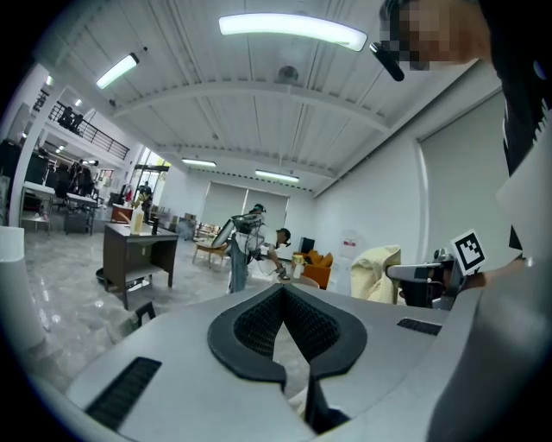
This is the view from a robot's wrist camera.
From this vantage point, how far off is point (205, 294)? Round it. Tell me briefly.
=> In camera coordinates, point (205, 294) has a depth of 5 feet.
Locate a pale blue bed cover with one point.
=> I don't see a pale blue bed cover.
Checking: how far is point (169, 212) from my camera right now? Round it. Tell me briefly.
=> The distance from the camera to point (169, 212) is 14 feet.
